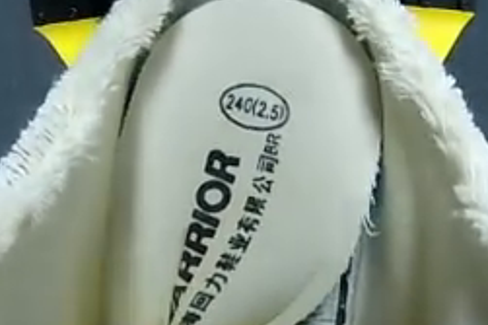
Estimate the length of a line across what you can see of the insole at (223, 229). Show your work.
Real size ≈ 5.8 cm
Edges: (111, 199), (347, 264)
Size in pixels = sqrt((347 - 111)^2 + (264 - 199)^2) = 245 px
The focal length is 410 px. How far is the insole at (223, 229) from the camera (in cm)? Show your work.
Distance from the camera = focal length * real size / size in pixels = 410 * 5.8 / 245 = 9.7 cm
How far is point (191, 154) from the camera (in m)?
0.10
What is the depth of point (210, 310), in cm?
9.4
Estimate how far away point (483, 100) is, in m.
0.11
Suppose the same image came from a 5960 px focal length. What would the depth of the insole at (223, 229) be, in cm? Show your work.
Distance from the camera = focal length * real size / size in pixels = 5960 * 5.8 / 245 = 141.1 cm
